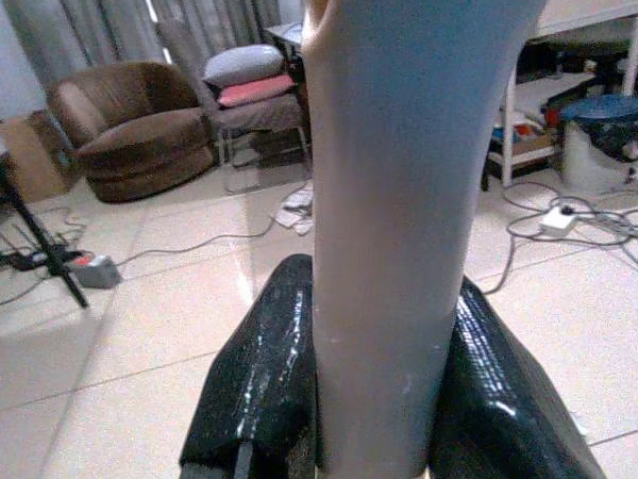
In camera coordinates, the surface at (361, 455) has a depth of 7 centimeters.
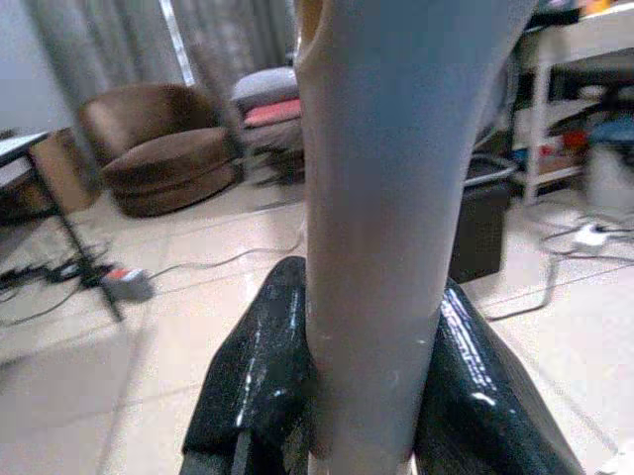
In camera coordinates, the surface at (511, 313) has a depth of 105 centimeters.
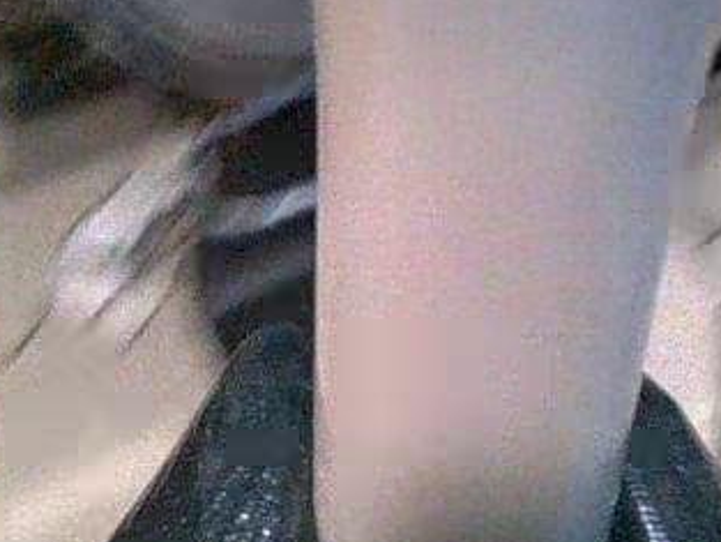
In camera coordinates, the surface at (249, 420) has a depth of 7 centimeters.
